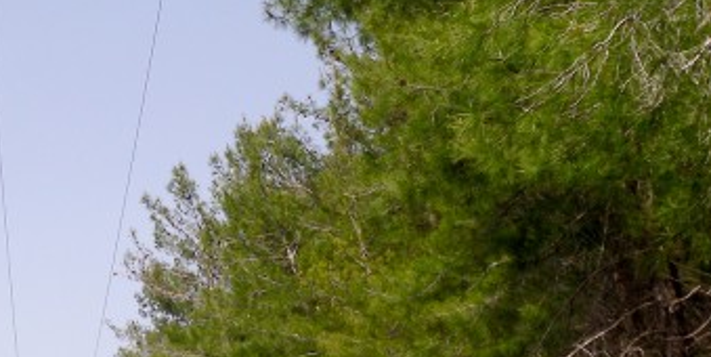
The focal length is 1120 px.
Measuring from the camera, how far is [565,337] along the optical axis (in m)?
9.36

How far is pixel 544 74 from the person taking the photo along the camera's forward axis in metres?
6.77

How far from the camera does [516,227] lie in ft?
29.9

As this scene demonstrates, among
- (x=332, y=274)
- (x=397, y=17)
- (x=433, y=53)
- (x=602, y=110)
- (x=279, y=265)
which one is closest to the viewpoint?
(x=602, y=110)

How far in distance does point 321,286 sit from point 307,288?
96cm

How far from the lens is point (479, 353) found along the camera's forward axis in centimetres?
946

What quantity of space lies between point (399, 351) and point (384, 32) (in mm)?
3171

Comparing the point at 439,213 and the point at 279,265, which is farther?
the point at 279,265

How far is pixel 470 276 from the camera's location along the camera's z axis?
30.3 feet

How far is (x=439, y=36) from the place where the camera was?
27.0 feet

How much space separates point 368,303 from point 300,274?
4.64 metres

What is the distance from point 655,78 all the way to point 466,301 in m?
3.79

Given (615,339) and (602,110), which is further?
(615,339)

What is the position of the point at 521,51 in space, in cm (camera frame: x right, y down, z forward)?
(100, -77, 701)

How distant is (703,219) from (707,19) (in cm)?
217

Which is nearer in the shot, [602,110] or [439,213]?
[602,110]

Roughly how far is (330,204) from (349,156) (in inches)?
49.6

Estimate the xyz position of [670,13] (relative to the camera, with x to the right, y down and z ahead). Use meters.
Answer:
(1.51, -0.79, 5.67)

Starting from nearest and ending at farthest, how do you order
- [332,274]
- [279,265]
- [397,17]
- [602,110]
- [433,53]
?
1. [602,110]
2. [433,53]
3. [397,17]
4. [332,274]
5. [279,265]

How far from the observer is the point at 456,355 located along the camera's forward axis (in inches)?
387

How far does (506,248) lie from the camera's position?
922 centimetres

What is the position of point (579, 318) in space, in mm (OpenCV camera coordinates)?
(1841, 1159, 9450)

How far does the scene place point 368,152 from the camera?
37.1ft
